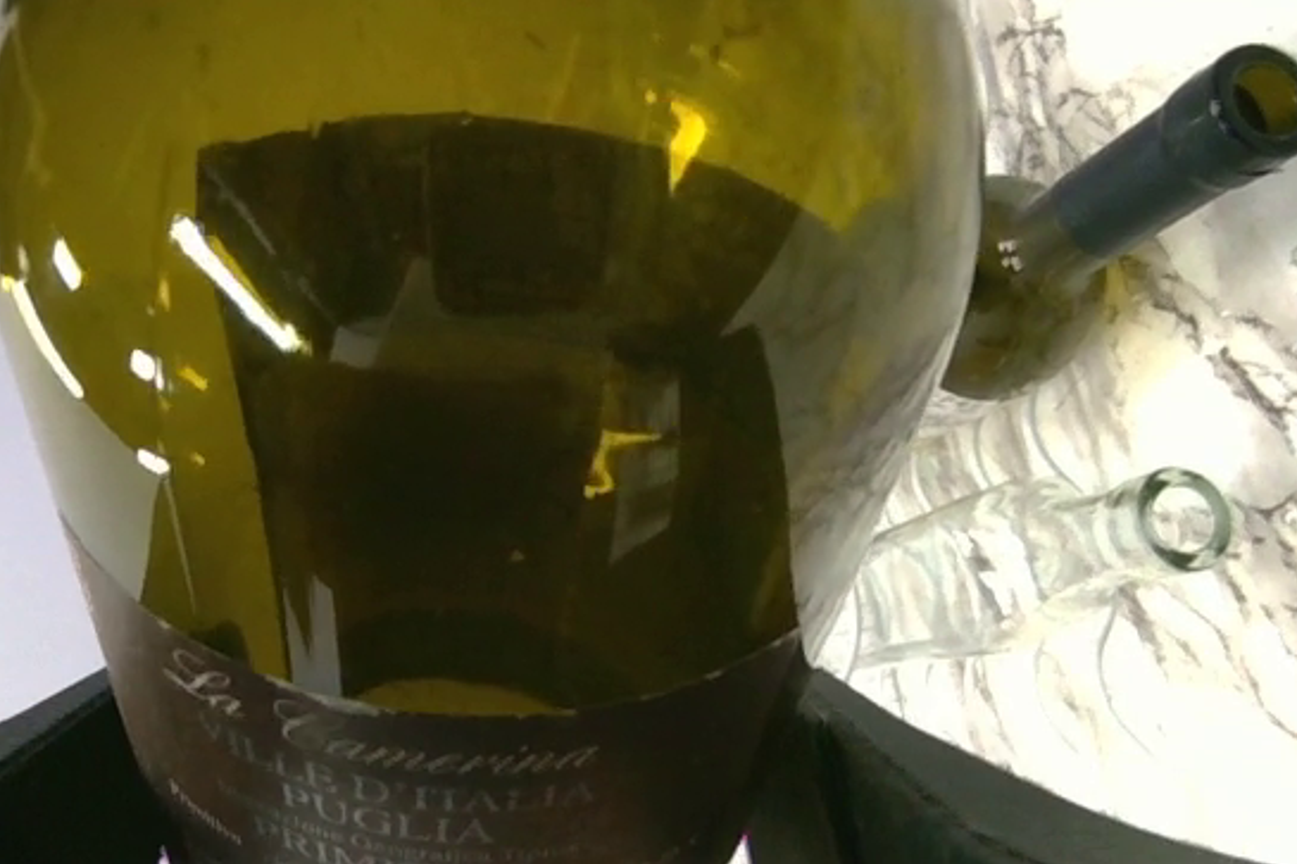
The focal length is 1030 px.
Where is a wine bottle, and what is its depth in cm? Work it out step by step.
Location: (1014, 562)
Endpoints: (989, 488), (1044, 635)
Span in the image = sqrt((1044 - 989)^2 + (635 - 488)^2) = 157 px
Real span ≈ 6.1 cm
Depth = focal length * real span / span in the image = 1030 * 6.1 / 157 = 40.0 cm
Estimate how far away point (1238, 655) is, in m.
0.317
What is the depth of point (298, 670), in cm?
7.9
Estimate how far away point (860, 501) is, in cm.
8.4
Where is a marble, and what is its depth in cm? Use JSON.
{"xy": [1267, 712], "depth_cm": 31.0}
